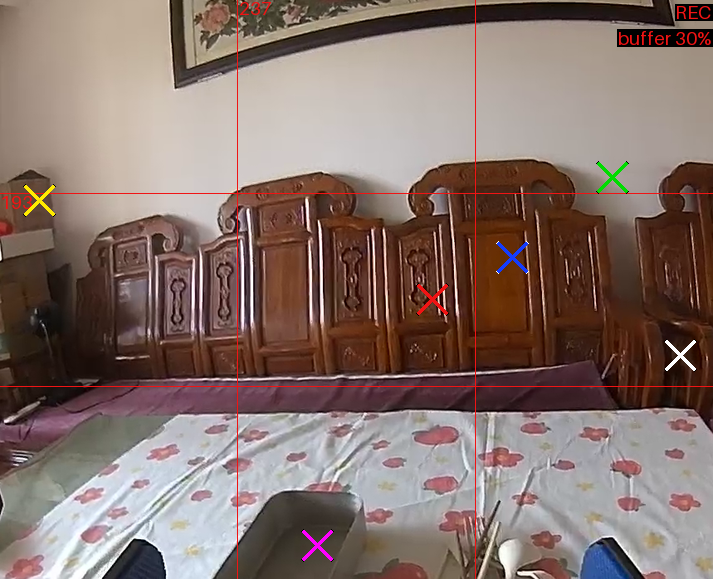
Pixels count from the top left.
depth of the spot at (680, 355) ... 1.03 m
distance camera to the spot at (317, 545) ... 0.56 m
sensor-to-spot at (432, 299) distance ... 1.59 m
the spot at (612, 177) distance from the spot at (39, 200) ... 2.38 m
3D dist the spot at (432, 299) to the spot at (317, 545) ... 1.11 m
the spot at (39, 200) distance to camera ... 2.09 m
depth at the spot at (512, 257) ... 1.53 m
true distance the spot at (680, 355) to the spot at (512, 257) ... 0.62 m
